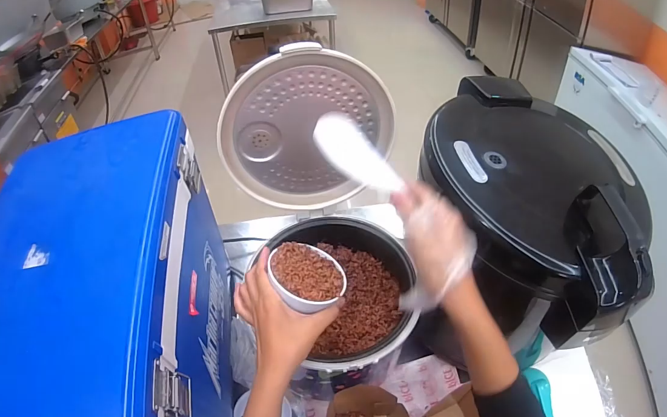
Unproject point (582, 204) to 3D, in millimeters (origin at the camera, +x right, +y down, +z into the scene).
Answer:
(315, -13, 395)

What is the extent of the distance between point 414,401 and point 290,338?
1.107 feet

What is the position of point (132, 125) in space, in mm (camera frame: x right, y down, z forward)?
(-286, -127, 477)

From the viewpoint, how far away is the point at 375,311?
0.552 m

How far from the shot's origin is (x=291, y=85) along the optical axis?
1.564ft

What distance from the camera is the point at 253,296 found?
15.89 inches

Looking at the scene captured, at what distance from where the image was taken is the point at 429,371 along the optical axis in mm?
613

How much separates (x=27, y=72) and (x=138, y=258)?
2.461 m

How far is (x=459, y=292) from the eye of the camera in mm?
316

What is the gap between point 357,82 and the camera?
49.5cm

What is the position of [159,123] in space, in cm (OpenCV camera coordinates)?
(-23.8, -12.4, 47.4)

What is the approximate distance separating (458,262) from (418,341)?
387 mm

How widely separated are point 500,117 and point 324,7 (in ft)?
5.900

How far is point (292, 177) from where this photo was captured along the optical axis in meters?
0.566

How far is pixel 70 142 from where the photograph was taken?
45.8 cm

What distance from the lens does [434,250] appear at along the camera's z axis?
321 millimetres
